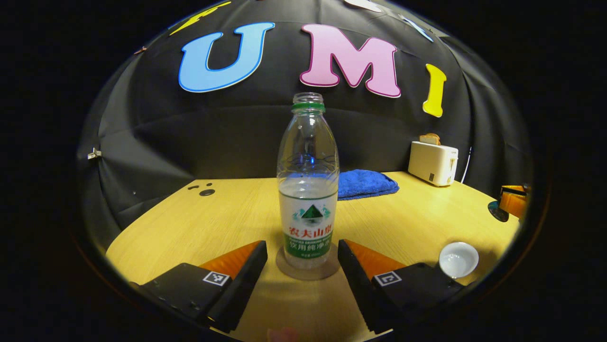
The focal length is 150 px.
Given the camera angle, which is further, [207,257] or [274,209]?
[274,209]

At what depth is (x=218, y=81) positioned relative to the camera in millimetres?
302

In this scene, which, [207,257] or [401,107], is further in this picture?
[401,107]

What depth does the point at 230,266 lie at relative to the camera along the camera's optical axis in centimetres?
9.0

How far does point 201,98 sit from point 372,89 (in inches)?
20.43

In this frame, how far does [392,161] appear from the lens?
52.7cm

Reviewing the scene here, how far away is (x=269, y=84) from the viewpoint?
1.112 ft

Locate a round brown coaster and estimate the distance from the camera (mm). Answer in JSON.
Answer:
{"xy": [308, 274], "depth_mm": 156}

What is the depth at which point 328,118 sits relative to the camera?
1.354ft

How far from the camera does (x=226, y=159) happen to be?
45.5 centimetres

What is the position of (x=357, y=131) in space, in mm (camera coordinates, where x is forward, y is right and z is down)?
(444, 175, -153)

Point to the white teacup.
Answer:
[458,259]

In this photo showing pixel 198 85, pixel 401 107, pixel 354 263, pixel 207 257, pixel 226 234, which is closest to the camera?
pixel 354 263

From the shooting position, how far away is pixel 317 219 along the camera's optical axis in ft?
0.450

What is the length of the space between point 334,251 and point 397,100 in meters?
0.544

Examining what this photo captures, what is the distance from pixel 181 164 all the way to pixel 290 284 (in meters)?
0.554

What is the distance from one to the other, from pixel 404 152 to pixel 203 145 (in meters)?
0.745

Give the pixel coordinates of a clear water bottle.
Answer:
(308, 190)

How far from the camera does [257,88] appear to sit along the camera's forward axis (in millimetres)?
341

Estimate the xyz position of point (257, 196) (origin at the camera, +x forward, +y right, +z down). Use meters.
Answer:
(0.394, -0.124, 0.070)
